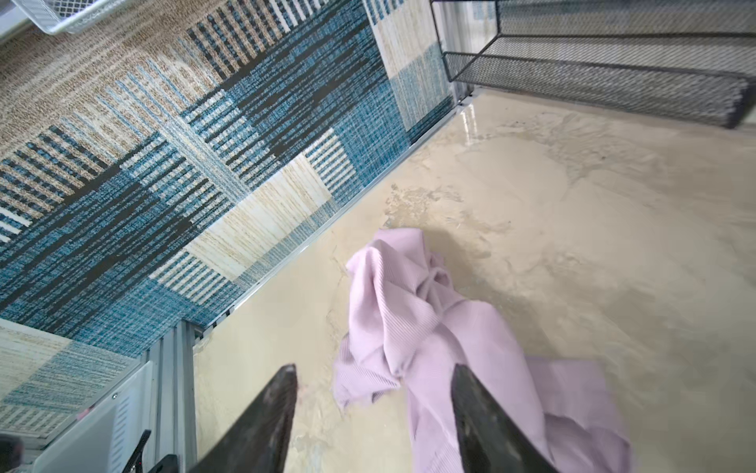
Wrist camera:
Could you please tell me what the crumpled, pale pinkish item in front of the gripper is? It is a piece of cloth.
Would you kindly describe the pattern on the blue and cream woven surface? It has a patchwork of blocks with stripes and dashed lines.
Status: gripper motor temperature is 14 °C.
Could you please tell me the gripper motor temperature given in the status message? The gripper motor temperature is 14 °C.
Going 8 centimeters along the direction the fingers point: short of the pale lilac-pink cloth at x=408, y=320 still? yes
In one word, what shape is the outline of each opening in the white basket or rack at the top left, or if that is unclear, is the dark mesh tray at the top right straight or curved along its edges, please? Straight
